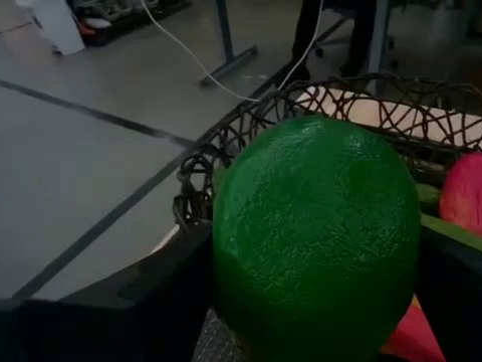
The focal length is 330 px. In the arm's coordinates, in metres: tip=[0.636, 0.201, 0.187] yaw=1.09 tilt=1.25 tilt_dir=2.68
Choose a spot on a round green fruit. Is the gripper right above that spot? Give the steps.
Round green fruit: at (314, 231)
Spot straight below the gripper: (317, 240)
Gap right in the picture ≈ -0.001 m
Gap up in the picture ≈ -0.019 m, ignoring height (the point only appears above the landing spot because of the viewpoint)
Picture right, in the arm's axes = (cos(yaw), sin(yaw)) = (cos(1.09), sin(1.09)) = (0.462, 0.887)
Picture up, in the arm's axes = (-sin(yaw), cos(yaw)) = (-0.887, 0.462)
Move = gap right × picture right + gap up × picture up = -0.001 × (0.462, 0.887) + (-0.019) × (-0.887, 0.462) = (0.016, -0.010) m
Goal = tip + move = (0.636, 0.201) + (0.016, -0.010) = (0.652, 0.191) m
Length of the move = √(0.016² + (-0.010)²) = 0.019 m
Lined up (within 0.02 m)? 0.019 < 0.02, so yes
